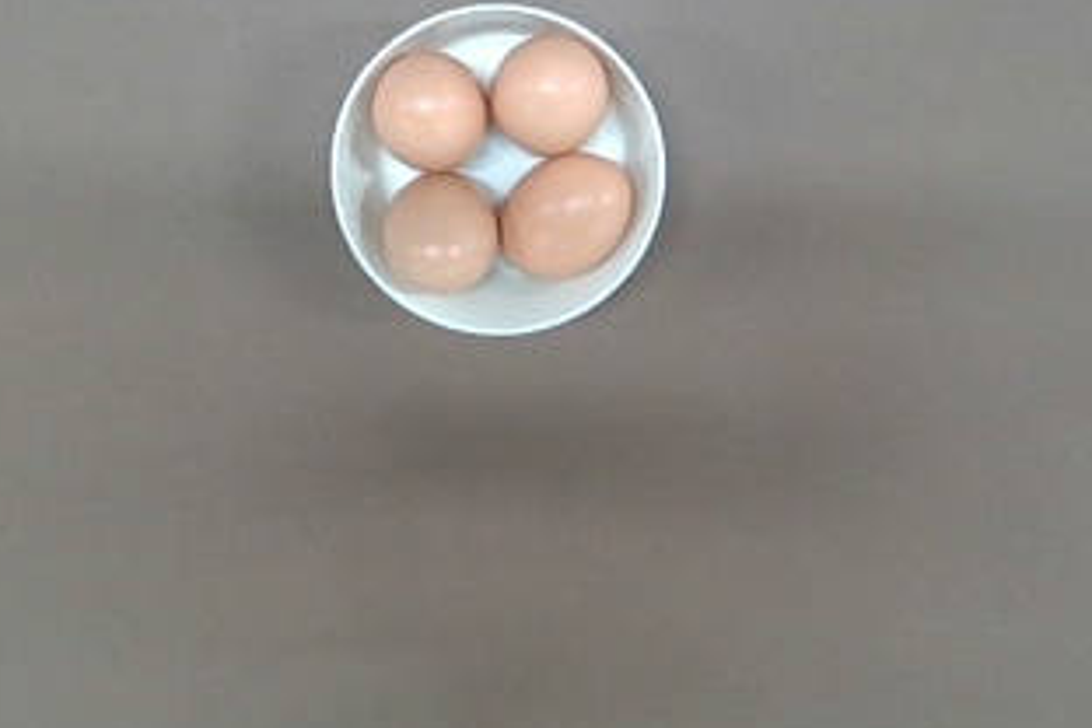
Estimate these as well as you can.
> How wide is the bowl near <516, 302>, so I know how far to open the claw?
4.7 in
